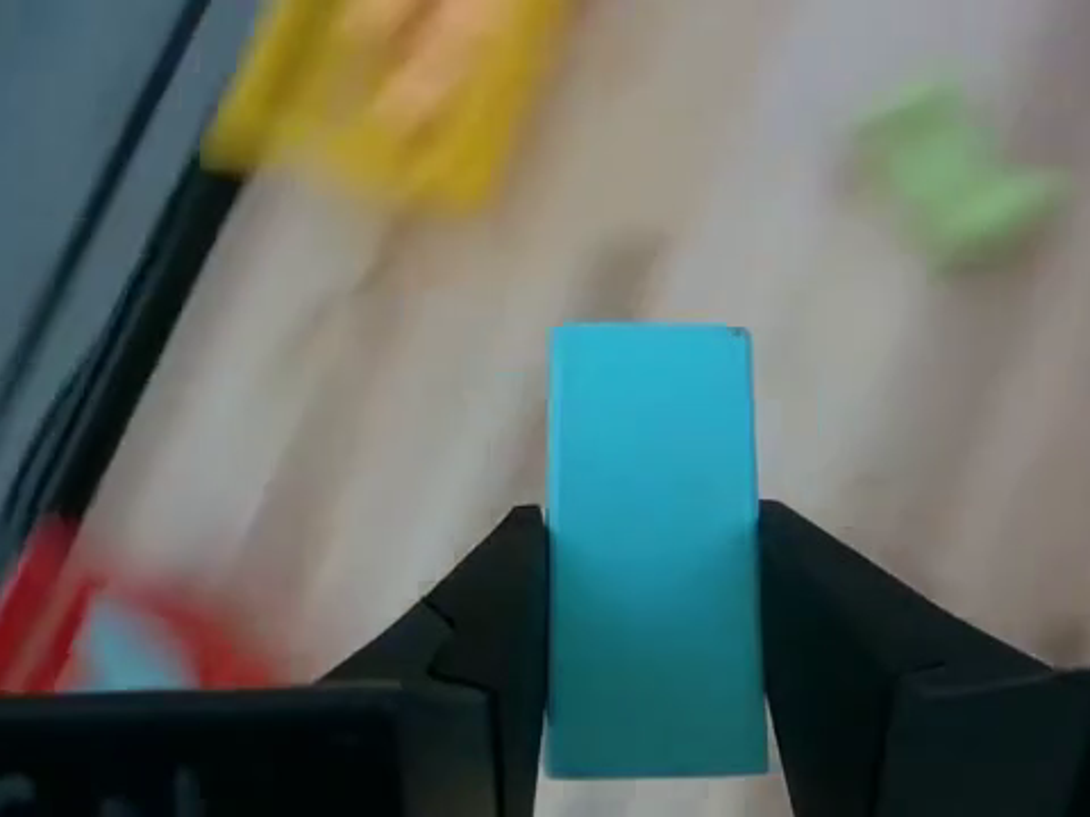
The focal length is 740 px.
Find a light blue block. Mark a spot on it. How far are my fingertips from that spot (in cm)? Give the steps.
Where the fingertips would meet: pixel (638, 544), depth ≈ 11.0 cm
Light blue block: pixel (652, 545), depth ≈ 9.3 cm
Forward = object depth - fingertip depth = 9.3 - 11.0 = -1.7 cm
Right of the fingertips ≈ 0.0 cm
Down from the fingertips ≈ -0.3 cm
Straight-line distance = √(forward² + right² + down²) = √((-1.7)² + 0.0² + (-0.3)²) = 1.7 cm
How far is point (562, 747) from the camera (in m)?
0.09
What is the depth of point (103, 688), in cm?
29.3
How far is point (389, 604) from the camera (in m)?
0.30
